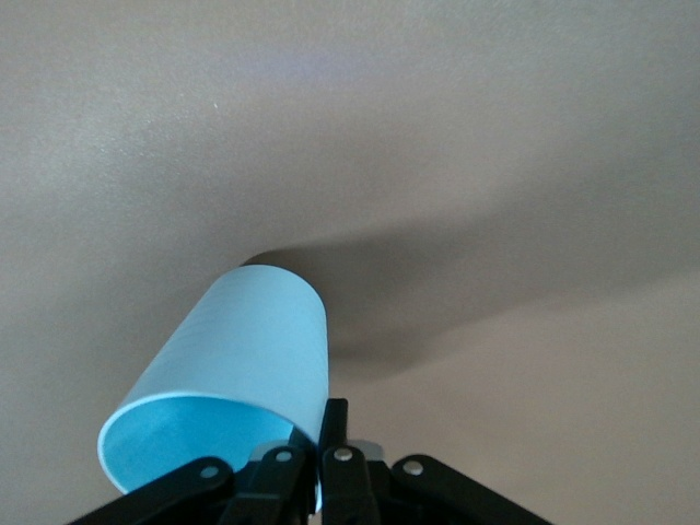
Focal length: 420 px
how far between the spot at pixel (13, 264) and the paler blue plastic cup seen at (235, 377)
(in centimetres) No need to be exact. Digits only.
16
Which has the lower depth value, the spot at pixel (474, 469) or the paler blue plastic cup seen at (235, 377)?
paler blue plastic cup seen at (235, 377)
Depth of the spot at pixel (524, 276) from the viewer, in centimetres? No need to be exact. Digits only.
19
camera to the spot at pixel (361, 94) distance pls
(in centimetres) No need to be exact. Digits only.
16
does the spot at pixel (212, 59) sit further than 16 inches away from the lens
No.
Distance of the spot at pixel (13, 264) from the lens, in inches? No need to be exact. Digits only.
8
